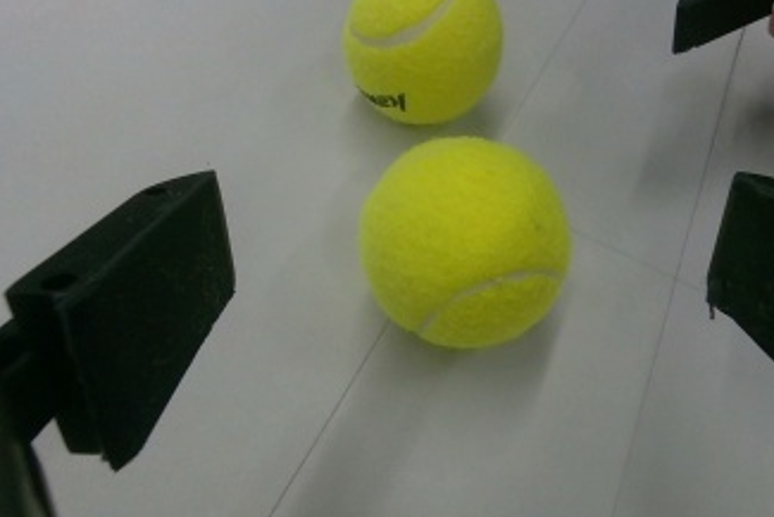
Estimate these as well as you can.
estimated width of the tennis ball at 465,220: 0.060 m
